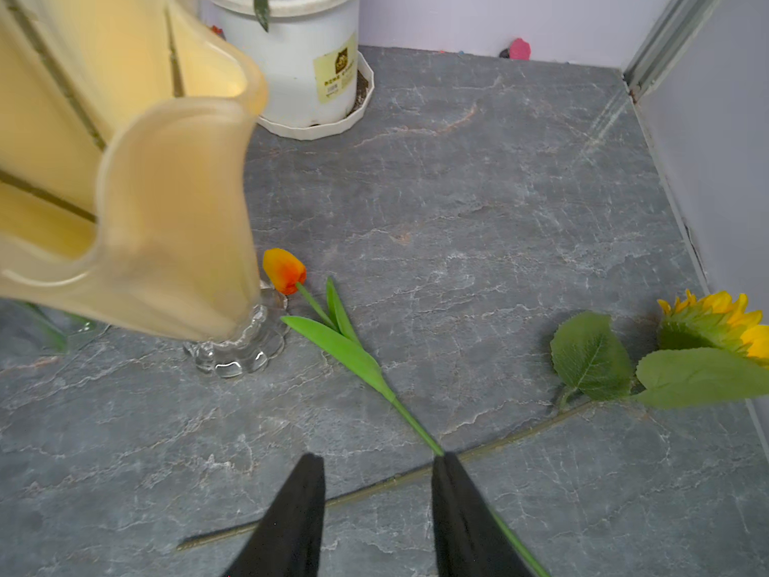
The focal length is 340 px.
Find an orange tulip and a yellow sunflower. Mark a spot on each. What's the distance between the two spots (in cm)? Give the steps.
Orange tulip: at (284, 271), depth ≈ 30.4 cm
Yellow sunflower: at (724, 322), depth ≈ 26.9 cm
Gap in the image plane ≈ 35.8 cm
Depth gap = 30.4 - 26.9 = 3.5 cm
Straight-line distance = sqrt(gap in the image plane^2 + depth gap^2) = sqrt(35.8^2 + 3.5^2) = 36.0 cm
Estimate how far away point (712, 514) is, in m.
0.27
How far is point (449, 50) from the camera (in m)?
0.51
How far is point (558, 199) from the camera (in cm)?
39.2
